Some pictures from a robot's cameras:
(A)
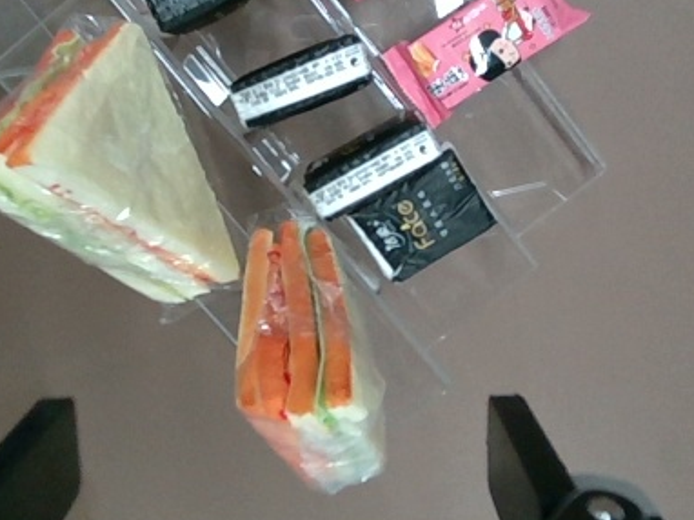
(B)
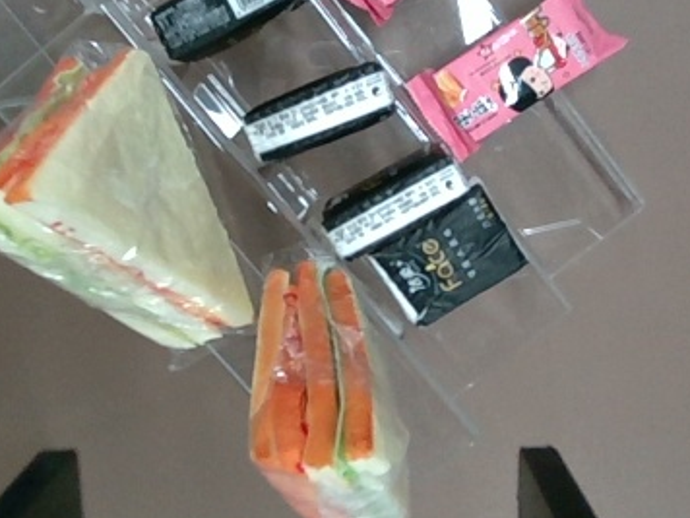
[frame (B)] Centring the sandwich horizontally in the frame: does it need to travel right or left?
right
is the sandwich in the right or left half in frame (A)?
left
